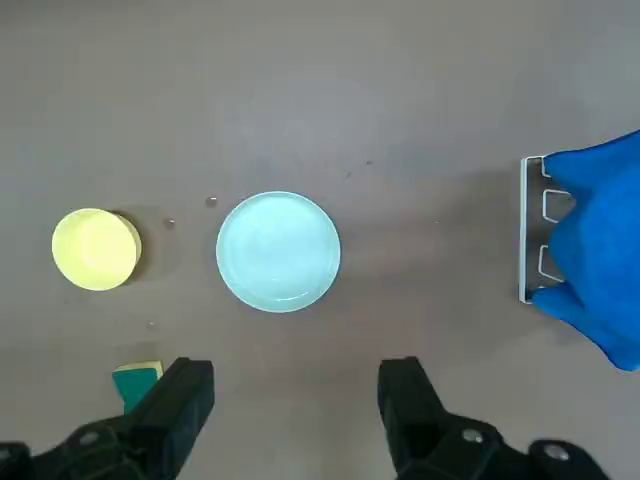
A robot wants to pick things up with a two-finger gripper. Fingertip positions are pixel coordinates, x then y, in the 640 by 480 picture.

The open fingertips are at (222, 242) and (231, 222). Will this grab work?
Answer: No

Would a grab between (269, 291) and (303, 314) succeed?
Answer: No

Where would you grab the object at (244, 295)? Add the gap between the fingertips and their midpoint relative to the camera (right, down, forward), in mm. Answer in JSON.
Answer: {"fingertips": [[297, 287], [301, 310]], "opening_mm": 37, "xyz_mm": [-36, 86, 603]}

